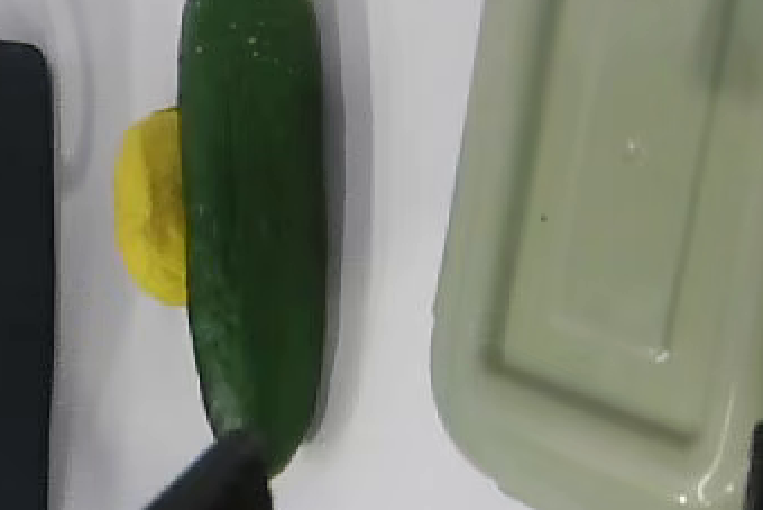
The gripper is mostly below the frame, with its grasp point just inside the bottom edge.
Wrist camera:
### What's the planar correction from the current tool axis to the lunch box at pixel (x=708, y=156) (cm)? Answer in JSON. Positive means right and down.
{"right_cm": 3.7, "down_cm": -1.4}

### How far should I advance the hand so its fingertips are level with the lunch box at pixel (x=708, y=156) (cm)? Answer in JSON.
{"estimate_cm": 7.6}

